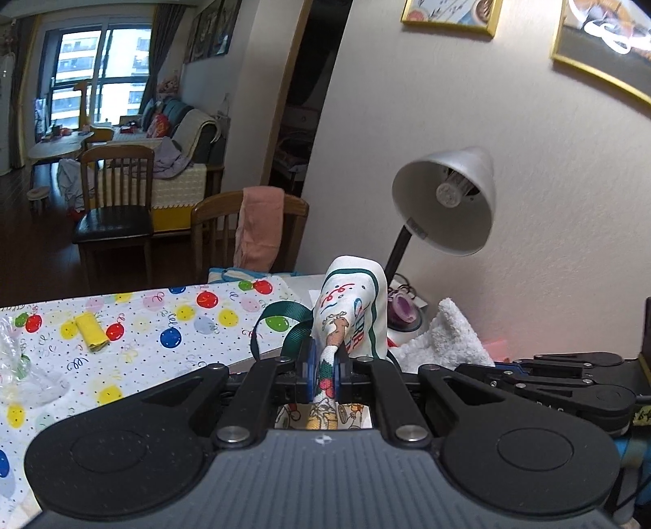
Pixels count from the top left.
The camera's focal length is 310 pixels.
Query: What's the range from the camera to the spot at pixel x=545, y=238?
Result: 477 mm
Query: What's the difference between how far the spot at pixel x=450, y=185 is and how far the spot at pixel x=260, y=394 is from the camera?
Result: 273 mm
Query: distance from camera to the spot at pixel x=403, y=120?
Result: 714 mm
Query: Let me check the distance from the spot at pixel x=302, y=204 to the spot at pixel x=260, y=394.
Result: 1049 mm
